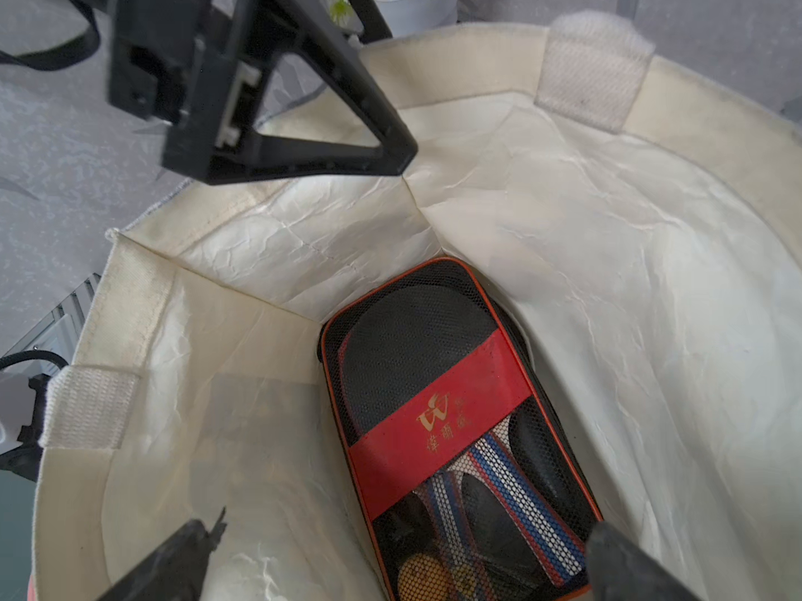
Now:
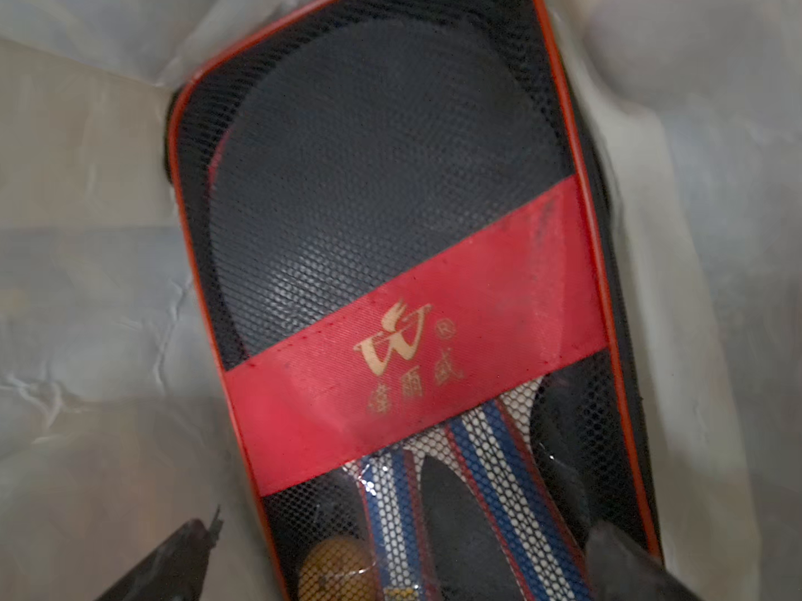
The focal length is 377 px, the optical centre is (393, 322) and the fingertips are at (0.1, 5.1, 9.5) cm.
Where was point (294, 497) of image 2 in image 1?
[391, 515]
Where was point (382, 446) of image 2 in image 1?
[436, 470]
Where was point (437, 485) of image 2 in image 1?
[471, 492]
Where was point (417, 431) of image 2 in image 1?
[454, 456]
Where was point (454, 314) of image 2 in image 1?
[461, 394]
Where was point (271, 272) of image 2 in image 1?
[372, 391]
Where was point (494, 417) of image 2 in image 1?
[491, 440]
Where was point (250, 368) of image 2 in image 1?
[365, 439]
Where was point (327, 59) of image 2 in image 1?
[390, 302]
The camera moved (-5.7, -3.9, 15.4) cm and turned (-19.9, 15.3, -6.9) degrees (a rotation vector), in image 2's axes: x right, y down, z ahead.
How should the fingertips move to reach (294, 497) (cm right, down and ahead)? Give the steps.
Match in image 1: (391, 515)
Lens distortion: small, but non-square pixels can throw off triangulation
Depth ≈ 17.2 cm
Right of the camera ≈ -4.5 cm
Down from the camera ≈ 7.4 cm
Offset = (right, down, depth) - fingertips = (-4.5, 7.4, 17.2) - (0.1, 5.1, 9.5) = (-4.6, 2.3, 7.7) cm
Between the fingers? no
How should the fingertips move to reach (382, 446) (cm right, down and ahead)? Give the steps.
Match in image 1: (436, 470)
Lens distortion: small, but non-square pixels can throw off triangulation
Depth ≈ 15.5 cm
Right of the camera ≈ -0.5 cm
Down from the camera ≈ 4.8 cm
Offset = (right, down, depth) - fingertips = (-0.5, 4.8, 15.5) - (0.1, 5.1, 9.5) = (-0.6, -0.3, 6.0) cm
Between the fingers? no
